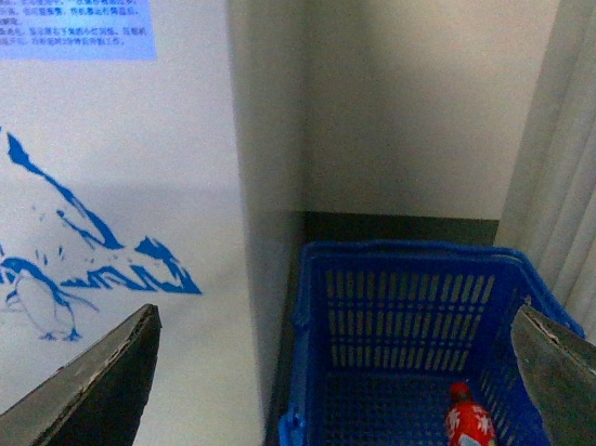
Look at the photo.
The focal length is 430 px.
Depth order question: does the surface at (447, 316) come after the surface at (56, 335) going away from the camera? Yes.
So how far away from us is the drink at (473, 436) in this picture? Approx. 602 millimeters.
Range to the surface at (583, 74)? Approx. 591 millimeters.
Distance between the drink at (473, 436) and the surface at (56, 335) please Approx. 550 millimeters.
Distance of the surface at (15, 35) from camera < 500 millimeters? Yes.
